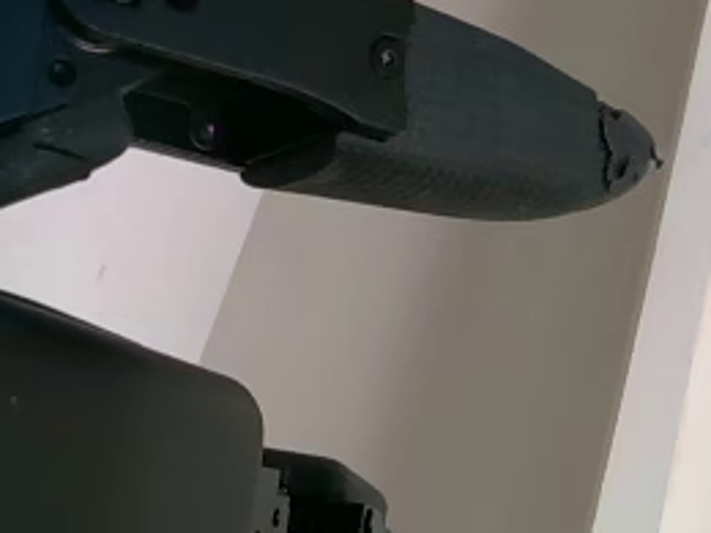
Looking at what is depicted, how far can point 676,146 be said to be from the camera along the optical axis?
2.483 ft

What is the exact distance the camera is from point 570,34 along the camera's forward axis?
0.909 meters

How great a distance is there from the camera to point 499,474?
800mm

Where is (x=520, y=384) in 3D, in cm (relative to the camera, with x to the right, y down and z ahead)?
(11.5, 8.1, 81.4)

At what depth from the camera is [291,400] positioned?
83.3cm

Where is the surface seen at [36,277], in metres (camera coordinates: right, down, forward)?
(-0.147, 0.006, 0.488)

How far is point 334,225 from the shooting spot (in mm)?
861

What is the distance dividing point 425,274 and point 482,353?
7.1 cm

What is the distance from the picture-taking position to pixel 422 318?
2.740ft

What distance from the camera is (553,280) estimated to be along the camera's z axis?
0.830 m

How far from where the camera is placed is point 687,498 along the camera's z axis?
839 mm

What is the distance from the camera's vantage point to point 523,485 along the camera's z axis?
0.796 m

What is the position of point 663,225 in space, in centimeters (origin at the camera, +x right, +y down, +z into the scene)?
(19.7, -2.9, 74.1)
